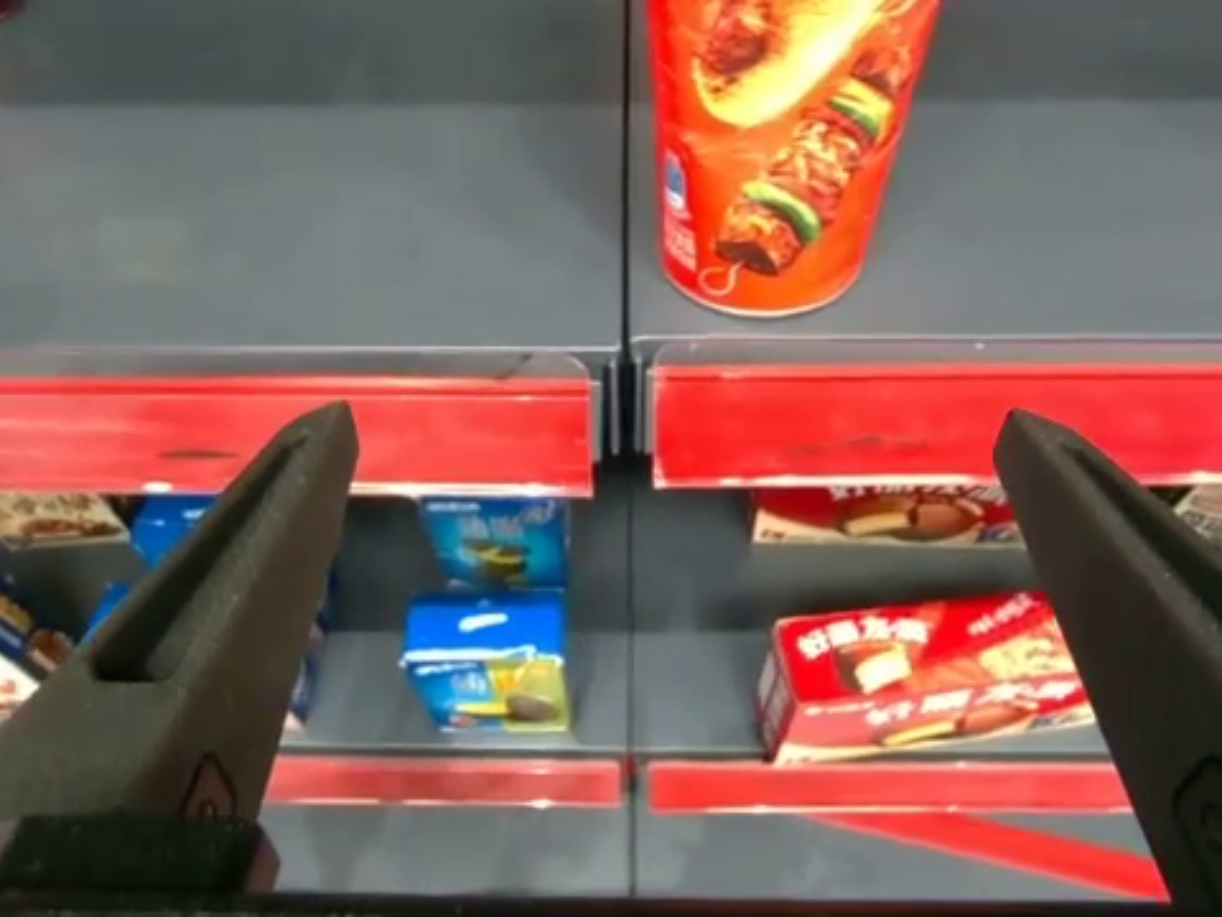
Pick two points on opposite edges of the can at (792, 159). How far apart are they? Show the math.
Physical size ≈ 6.4 cm
Endpoints: (658, 159), (892, 159)
Size in pixels = 892 - 658 = 234 px
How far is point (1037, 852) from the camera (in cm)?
81.3
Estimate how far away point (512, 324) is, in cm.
27.0
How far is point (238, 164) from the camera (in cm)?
33.5
